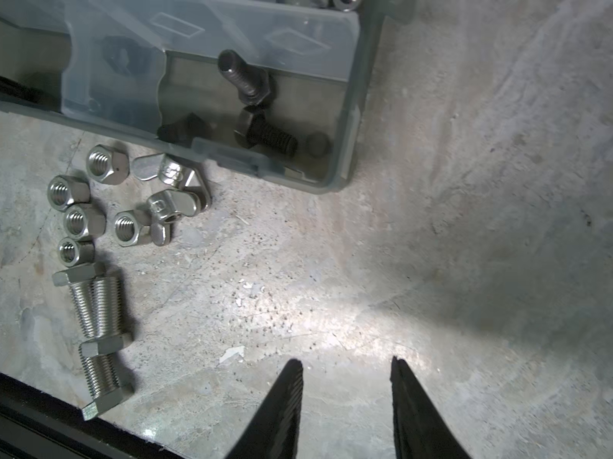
Question: To move the silver bolts at (95, 306) closer to the middle of the picture, which way would it have to go, left or right?
Answer: right

Question: A person stands in front of the camera, facing it. Which of their hands, right or left, is farther from the silver bolts at (95, 306)?
Answer: left

